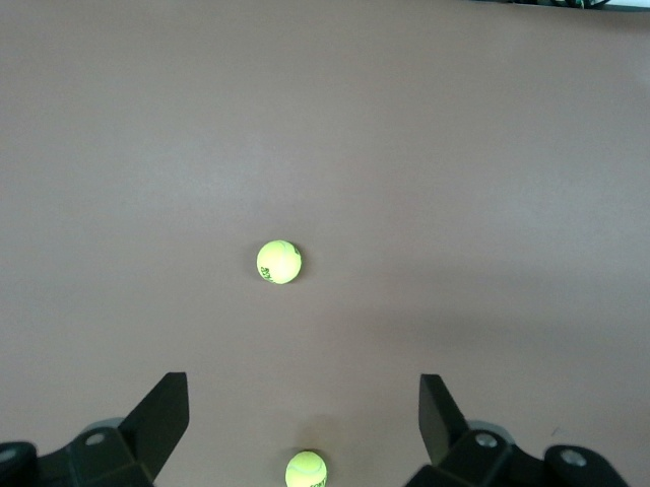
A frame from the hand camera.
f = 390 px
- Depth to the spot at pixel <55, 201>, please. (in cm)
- around 65.5 centimetres
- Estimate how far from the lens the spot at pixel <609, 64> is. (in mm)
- around 615 millimetres
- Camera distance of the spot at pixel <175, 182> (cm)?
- around 64.8 centimetres
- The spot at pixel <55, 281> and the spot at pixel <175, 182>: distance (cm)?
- around 27.1 centimetres
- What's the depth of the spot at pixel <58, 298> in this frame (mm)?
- around 668 millimetres
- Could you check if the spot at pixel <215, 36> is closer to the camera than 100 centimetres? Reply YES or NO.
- YES
